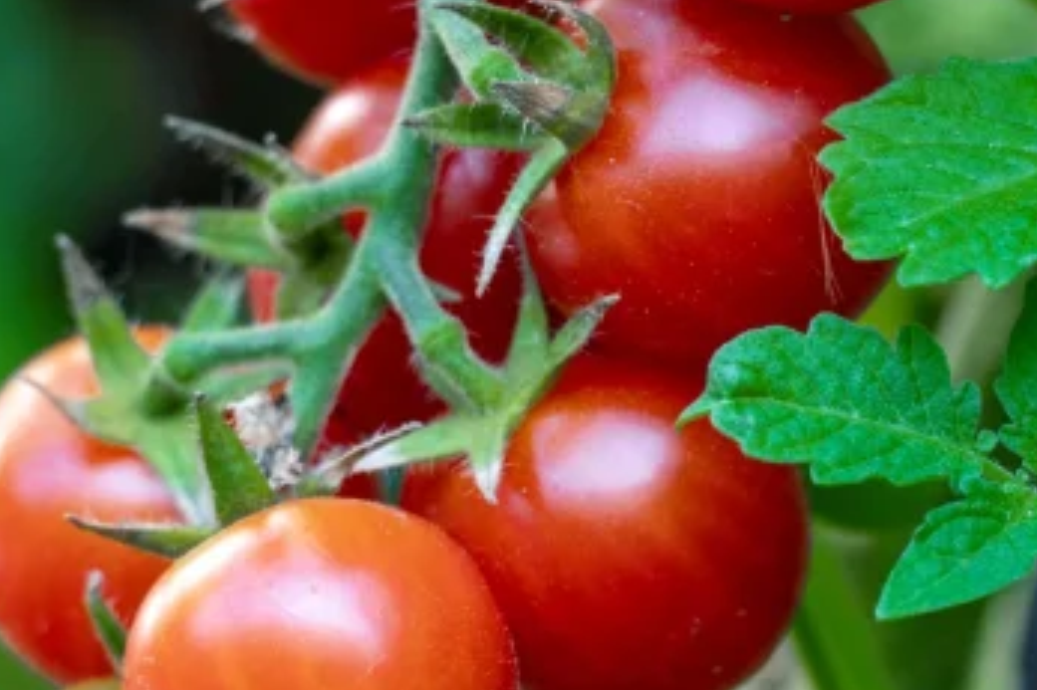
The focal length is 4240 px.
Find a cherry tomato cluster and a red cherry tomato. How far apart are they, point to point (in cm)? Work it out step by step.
Cherry tomato cluster: at (638, 222), depth ≈ 30.0 cm
Red cherry tomato: at (706, 174), depth ≈ 29.8 cm
Gap in the image plane ≈ 0.6 cm
Depth gap = 30.0 - 29.8 = 0.2 cm
Total distance = √(gap in the image plane² + depth gap²) = √(0.6² + 0.2²) = 0.6 cm
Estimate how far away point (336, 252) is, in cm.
30.9
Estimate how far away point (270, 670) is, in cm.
28.5
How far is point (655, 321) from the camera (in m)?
0.305
